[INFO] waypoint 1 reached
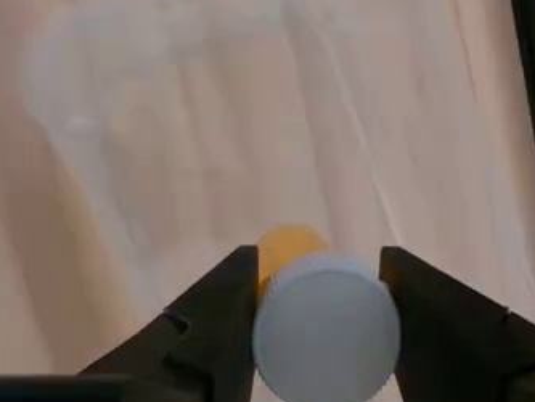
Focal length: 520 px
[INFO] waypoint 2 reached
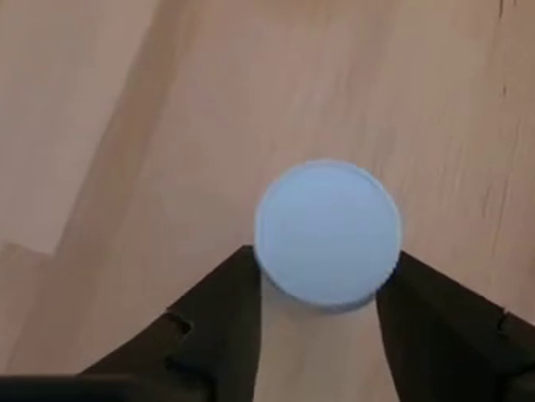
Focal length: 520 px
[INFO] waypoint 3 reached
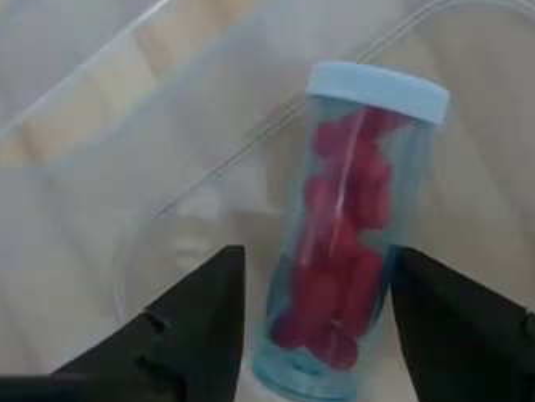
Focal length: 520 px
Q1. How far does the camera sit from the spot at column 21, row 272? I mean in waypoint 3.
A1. ~13.0 centimeters

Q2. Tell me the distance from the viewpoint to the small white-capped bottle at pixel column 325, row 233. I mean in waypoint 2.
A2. ~8.9 centimeters

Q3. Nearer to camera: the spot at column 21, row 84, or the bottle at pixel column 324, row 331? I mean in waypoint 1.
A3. the bottle at pixel column 324, row 331

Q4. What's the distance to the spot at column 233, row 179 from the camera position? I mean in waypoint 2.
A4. ~15.6 centimeters

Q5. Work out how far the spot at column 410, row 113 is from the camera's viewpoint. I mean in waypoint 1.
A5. ~27.0 centimeters

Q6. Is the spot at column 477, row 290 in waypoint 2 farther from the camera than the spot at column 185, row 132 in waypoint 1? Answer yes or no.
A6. no

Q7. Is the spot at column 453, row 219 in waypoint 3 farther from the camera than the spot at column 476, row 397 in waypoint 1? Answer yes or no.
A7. yes

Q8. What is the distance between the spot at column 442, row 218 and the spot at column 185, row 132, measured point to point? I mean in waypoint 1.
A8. ~14.5 centimeters

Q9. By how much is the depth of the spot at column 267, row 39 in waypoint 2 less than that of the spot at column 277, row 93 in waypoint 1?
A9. 8.6 centimeters

